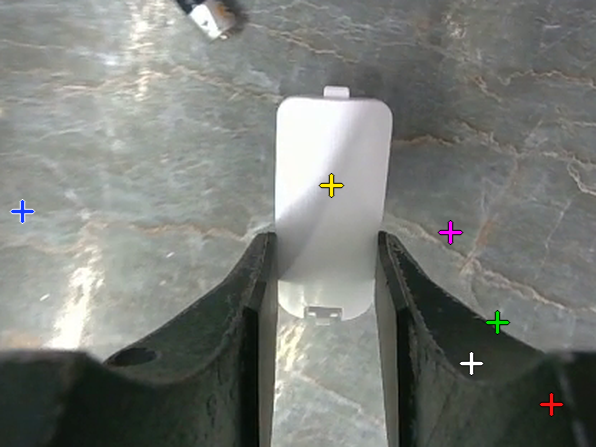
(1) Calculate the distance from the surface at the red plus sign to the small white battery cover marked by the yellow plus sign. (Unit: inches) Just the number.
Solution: 4.0
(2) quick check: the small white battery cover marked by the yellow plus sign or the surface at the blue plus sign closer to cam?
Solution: small white battery cover marked by the yellow plus sign
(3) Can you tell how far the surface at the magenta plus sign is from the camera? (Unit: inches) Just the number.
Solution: 6.6
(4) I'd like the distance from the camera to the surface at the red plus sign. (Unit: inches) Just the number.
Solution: 1.5
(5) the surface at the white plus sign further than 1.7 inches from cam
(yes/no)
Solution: Yes.
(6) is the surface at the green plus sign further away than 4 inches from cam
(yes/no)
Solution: Yes.
